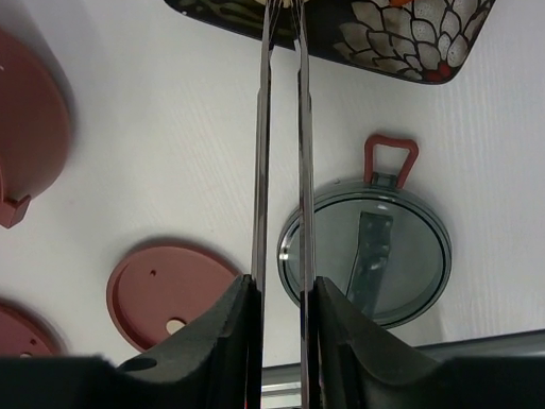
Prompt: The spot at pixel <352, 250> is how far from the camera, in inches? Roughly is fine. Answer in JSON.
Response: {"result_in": 13}

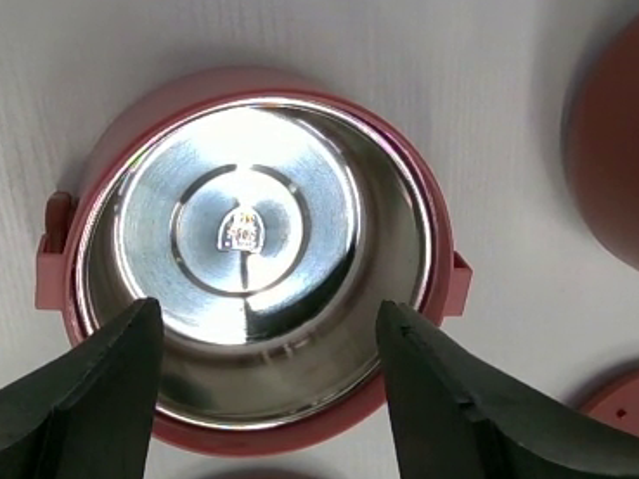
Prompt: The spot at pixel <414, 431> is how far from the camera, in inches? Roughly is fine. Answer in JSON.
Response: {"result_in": 5}

